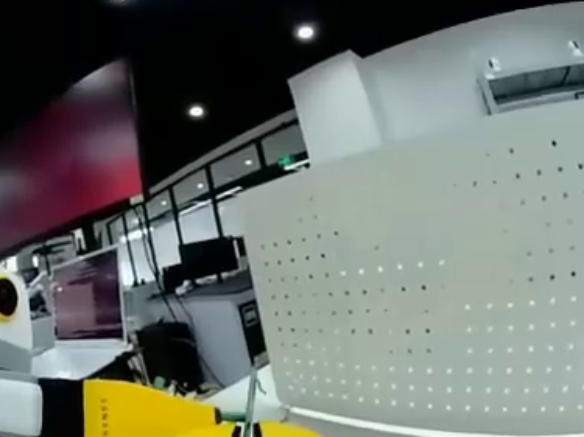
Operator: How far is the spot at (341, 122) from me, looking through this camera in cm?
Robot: 276.6 cm
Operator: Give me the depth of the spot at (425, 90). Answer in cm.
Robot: 255.3 cm
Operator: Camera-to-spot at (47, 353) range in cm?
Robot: 65.8 cm
